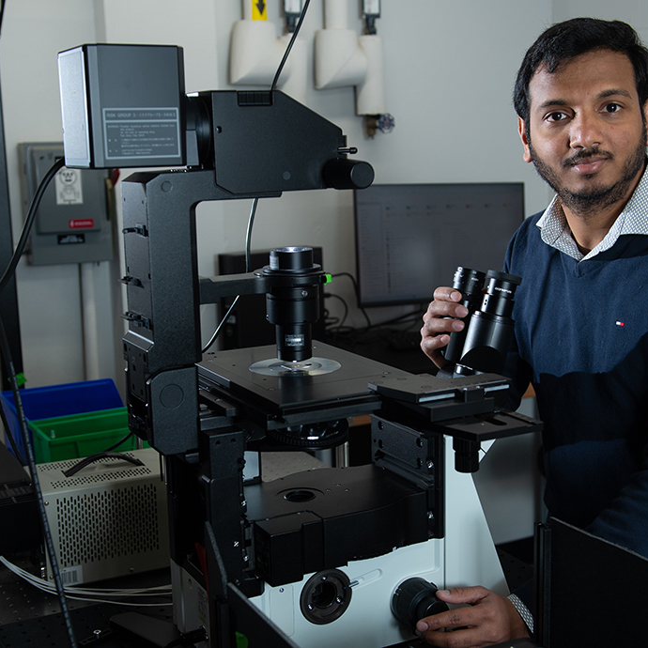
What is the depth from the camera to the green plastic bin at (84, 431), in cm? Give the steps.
Opposite edges: (31, 443), (129, 428)
Actual span parallel to the image plane ≈ 18.6 cm
Apparent span = sqrt((129 - 31)^2 + (443 - 428)^2) = 99 px
Focal length ≈ 830 px
Depth = focal length * actual span / apparent span = 830 * 18.6 / 99 = 155.9 cm
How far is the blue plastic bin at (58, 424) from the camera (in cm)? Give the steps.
Opposite edges: (9, 426), (126, 413)
Actual span parallel to the image plane ≈ 29.3 cm
Apparent span = sqrt((126 - 9)^2 + (426 - 413)^2) = 118 px
Depth = focal length * actual span / apparent span = 830 * 29.3 / 118 = 206.1 cm
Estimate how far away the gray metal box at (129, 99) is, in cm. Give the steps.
Opposite edges: (61, 106), (185, 106)
Actual span parallel to the image plane ≈ 12.3 cm
Apparent span = 185 - 61 = 124 px
Depth = focal length * actual span / apparent span = 830 * 12.3 / 124 = 82.3 cm
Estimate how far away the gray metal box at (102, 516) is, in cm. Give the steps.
Opposite edges: (77, 458), (101, 580)
Actual span parallel to the image plane ≈ 17.9 cm
Apparent span = sqrt((101 - 77)^2 + (580 - 458)^2) = 124 px
Depth = focal length * actual span / apparent span = 830 * 17.9 / 124 = 119.8 cm
